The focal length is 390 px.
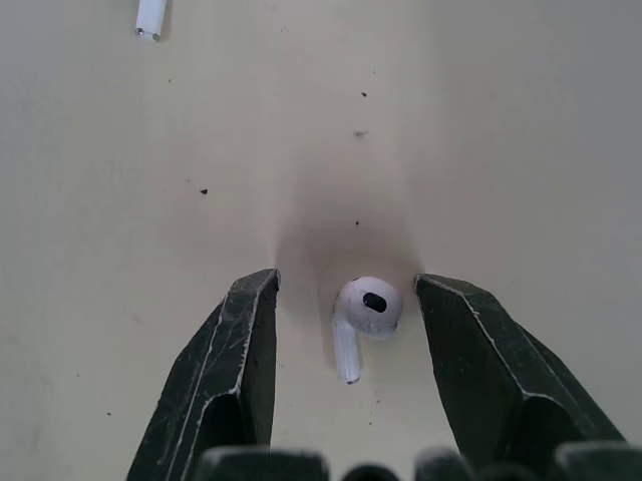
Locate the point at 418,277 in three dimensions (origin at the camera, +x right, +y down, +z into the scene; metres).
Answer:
(0.024, 0.009, 0.105)

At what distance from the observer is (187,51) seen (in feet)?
0.35

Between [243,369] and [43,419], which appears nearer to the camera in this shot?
[243,369]

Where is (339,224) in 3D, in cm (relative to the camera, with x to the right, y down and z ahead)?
(0.3, -0.5, 10.8)

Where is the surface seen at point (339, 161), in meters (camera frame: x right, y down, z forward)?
(0.003, -0.022, 0.107)

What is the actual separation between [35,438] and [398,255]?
12.4 cm

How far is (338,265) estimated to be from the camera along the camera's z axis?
0.355 ft

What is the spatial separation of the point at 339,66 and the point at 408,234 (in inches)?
1.94

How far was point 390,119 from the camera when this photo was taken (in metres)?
0.11

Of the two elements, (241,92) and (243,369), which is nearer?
(243,369)

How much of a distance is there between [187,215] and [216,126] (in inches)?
1.02

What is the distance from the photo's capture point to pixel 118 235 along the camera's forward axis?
0.361ft

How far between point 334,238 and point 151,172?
0.05 metres

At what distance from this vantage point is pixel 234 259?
11.0 centimetres

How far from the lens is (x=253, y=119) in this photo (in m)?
0.11

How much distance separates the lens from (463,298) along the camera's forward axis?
8.0cm

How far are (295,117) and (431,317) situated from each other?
63mm

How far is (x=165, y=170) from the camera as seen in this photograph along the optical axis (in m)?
0.11

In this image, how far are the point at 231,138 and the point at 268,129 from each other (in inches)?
0.41

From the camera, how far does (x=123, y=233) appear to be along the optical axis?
0.11 m
